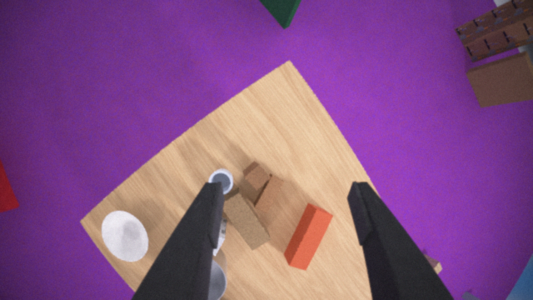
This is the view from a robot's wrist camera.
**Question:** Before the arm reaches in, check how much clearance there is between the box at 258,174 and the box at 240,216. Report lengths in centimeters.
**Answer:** 3 cm

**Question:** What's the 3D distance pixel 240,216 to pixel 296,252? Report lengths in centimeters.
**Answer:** 15 cm

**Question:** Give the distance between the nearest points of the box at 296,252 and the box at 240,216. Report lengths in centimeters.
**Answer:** 6 cm

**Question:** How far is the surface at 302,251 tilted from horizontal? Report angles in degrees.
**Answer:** 1°

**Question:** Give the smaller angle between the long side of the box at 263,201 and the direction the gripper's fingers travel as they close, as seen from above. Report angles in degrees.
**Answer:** 61°

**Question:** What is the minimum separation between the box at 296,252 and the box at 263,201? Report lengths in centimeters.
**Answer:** 8 cm

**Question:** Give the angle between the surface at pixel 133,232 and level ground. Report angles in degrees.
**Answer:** 0°

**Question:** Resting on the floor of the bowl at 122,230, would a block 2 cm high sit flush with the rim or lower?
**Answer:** Yep

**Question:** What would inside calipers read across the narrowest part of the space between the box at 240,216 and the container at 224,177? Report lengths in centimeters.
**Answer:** 1 cm

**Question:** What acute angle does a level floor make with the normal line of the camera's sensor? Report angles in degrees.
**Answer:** 83°

